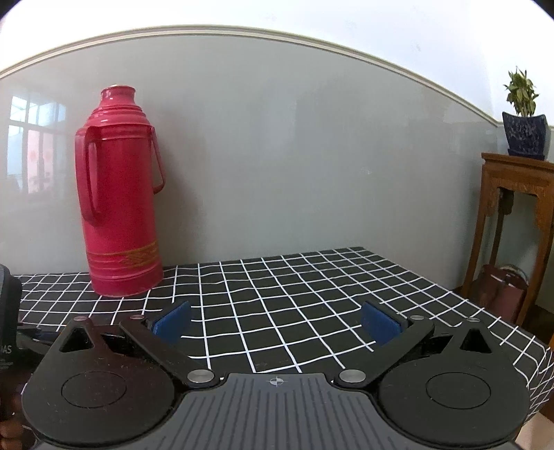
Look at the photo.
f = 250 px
Measured from the camera, point (461, 80) sits behind point (153, 246) by 29 centimeters.
The camera is separated from point (427, 124) by 69 centimeters.
Point (153, 246) lies at a distance from point (153, 391) of about 43 centimeters.
